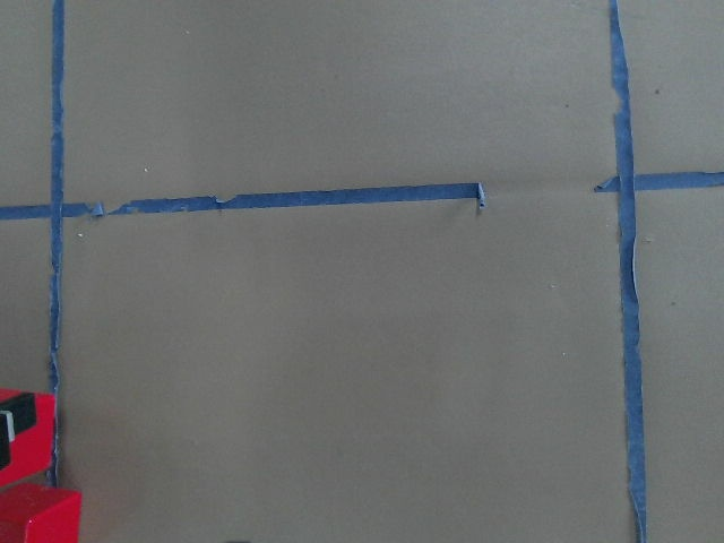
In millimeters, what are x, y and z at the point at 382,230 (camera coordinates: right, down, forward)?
(13, -27, 351)

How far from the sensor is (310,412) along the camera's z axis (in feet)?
1.15

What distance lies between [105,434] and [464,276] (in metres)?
0.27

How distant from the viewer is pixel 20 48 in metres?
0.40

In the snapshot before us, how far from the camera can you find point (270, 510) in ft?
1.15

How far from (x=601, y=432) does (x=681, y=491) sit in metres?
0.06

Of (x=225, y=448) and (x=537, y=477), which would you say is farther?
(x=225, y=448)

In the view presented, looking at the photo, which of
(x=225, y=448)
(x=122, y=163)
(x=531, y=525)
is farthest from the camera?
(x=122, y=163)

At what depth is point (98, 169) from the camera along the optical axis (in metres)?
0.38

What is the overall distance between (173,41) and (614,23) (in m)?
0.30

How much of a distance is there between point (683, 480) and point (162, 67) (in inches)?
17.42

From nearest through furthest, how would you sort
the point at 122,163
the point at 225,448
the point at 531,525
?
the point at 531,525 → the point at 225,448 → the point at 122,163

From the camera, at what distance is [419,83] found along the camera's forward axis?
353 millimetres

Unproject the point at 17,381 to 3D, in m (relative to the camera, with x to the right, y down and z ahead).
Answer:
(-0.253, 0.082, 0.382)

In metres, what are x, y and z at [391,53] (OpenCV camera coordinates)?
(0.019, -0.147, 0.357)

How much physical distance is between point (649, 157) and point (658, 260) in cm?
6.5

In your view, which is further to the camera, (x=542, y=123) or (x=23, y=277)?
(x=23, y=277)

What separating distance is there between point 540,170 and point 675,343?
0.14 meters

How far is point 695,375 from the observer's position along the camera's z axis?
31.8 cm

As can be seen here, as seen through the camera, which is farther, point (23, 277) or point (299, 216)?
point (23, 277)

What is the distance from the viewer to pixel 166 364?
367 mm

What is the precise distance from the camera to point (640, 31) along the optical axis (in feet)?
1.10

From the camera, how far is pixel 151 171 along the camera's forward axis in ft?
1.24
